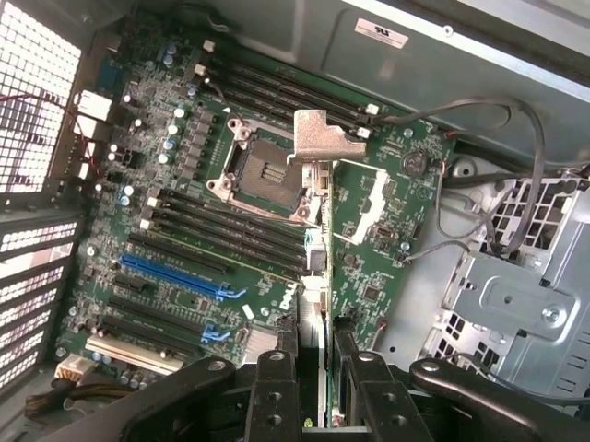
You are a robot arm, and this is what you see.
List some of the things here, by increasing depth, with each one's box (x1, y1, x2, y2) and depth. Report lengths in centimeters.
- black cable: [373, 97, 546, 254]; 22.4 cm
- black cable: [24, 378, 134, 418]; 26.9 cm
- black cable: [434, 169, 514, 239]; 33.4 cm
- black cable: [442, 172, 530, 189]; 33.8 cm

